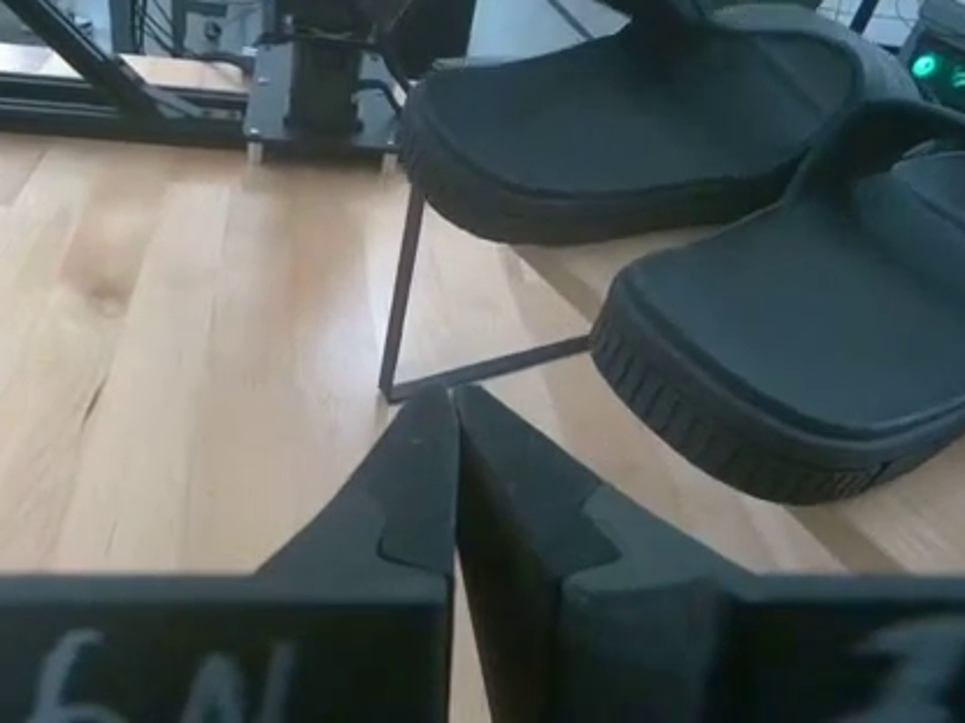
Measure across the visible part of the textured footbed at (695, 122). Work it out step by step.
Real span ≈ 17.0 cm
Opposite edges: (410, 178), (907, 81)
Span in pixels = √((907 - 410)² + (178 - 81)²) = 506 px
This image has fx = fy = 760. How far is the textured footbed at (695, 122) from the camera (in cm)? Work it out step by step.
Distance = focal length · real span / span in pixels = 760 · 17.0 / 506 = 25.5 cm
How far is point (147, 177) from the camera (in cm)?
54.7
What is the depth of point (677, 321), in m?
0.18
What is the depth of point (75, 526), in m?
0.31
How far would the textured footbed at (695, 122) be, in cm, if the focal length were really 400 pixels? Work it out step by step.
Distance = focal length · real span / span in pixels = 400 · 17.0 / 506 = 13.4 cm
